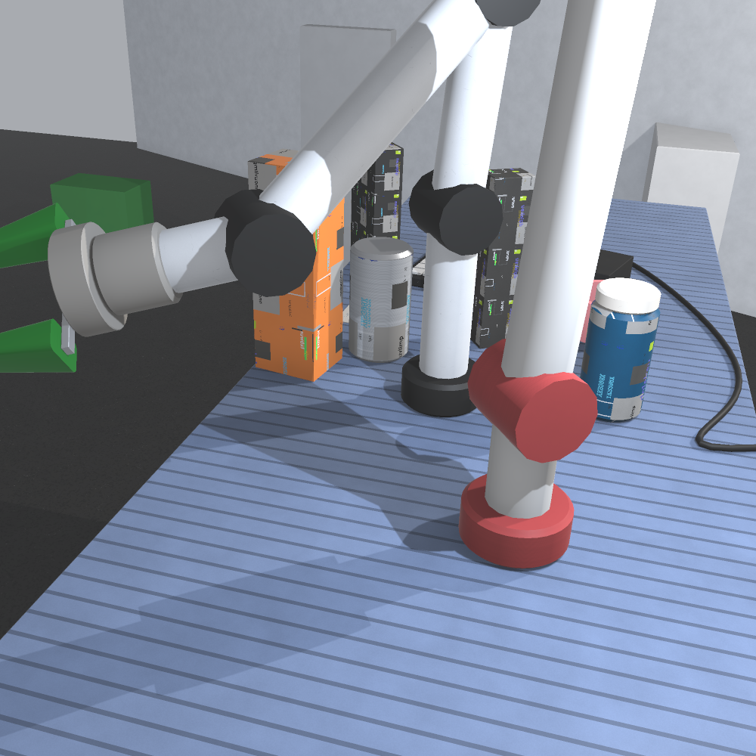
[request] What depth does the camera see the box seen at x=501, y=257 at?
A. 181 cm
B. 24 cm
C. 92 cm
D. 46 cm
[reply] C. 92 cm
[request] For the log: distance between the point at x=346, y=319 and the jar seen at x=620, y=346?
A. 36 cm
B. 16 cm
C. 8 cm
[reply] A. 36 cm
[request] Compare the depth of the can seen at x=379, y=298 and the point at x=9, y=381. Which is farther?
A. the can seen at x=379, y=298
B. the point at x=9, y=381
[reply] B. the point at x=9, y=381
